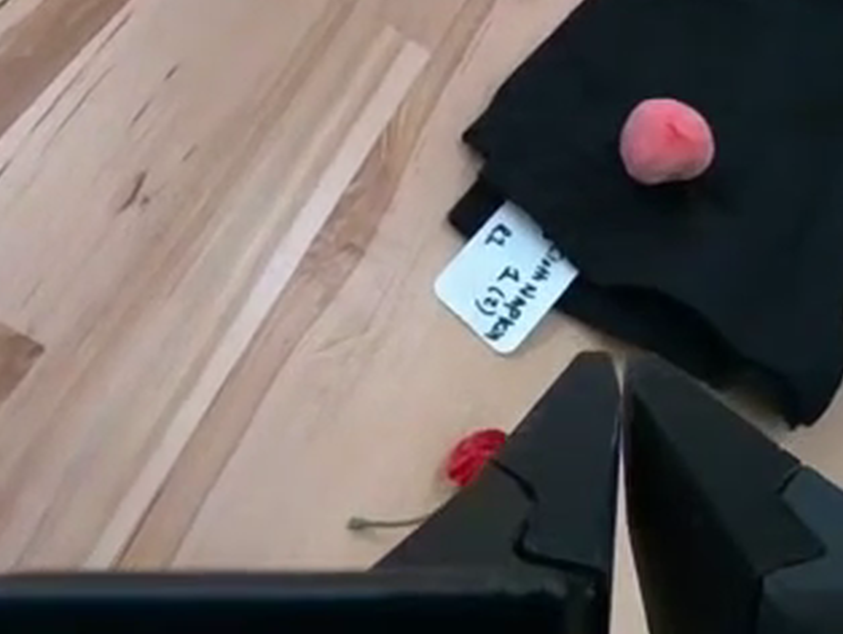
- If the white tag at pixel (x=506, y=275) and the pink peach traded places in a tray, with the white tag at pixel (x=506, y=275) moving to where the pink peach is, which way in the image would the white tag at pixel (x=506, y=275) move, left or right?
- right
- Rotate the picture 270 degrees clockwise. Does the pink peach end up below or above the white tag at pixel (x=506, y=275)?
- above
